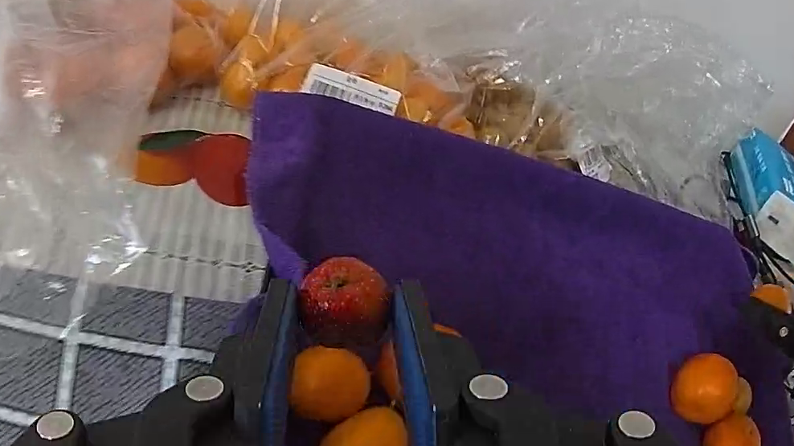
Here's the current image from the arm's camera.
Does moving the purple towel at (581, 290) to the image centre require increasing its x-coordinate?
No
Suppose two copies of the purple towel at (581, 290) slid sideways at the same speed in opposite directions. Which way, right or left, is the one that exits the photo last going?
Left
